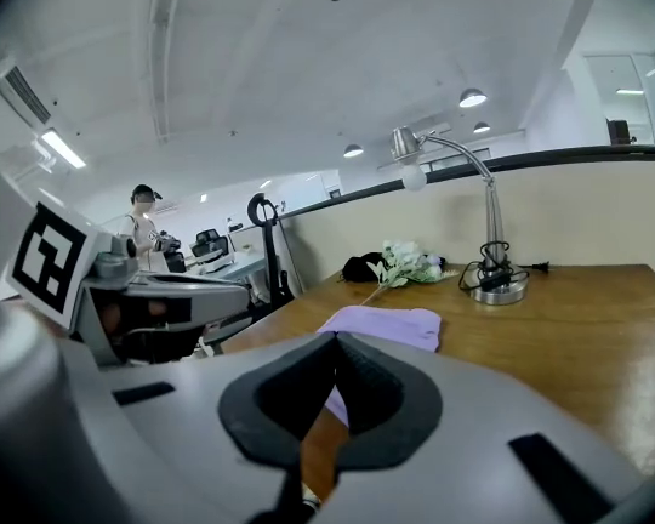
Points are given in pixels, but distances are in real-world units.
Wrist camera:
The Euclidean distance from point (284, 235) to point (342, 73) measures 3.46 m.
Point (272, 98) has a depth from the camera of 2.73 m.
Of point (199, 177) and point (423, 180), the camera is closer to point (423, 180).
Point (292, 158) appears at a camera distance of 4.54 m.
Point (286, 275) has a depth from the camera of 1.09 m.
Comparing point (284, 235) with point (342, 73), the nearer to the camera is point (284, 235).
